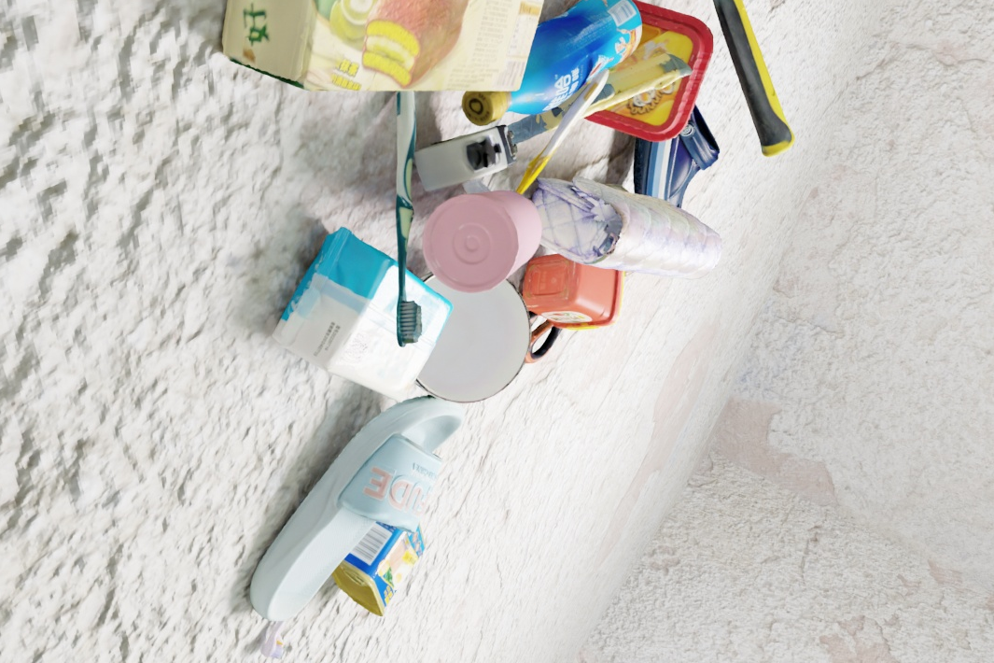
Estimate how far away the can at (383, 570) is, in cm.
84.6
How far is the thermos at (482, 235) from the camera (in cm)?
65.1
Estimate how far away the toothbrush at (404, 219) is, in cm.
57.1
